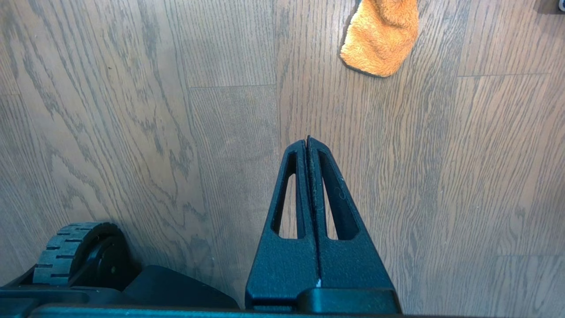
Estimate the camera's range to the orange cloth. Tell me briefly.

The camera is 13.7 inches from the orange cloth.

